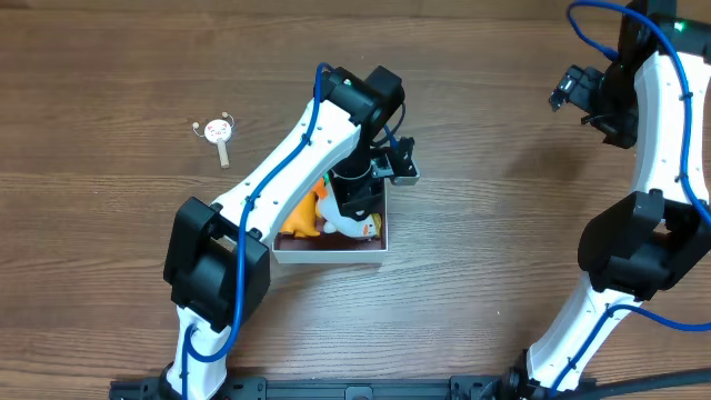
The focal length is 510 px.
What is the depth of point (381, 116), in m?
0.579
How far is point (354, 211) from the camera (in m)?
0.722
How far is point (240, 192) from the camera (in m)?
0.487
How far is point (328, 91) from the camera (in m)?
0.558
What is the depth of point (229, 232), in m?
0.491
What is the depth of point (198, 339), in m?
0.561
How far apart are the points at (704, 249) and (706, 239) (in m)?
0.014
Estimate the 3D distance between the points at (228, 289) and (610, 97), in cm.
56.6
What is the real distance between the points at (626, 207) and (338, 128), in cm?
30.3
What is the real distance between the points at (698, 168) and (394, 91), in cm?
35.1
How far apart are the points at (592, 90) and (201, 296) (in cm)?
60.5
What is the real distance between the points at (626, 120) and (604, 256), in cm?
29.7
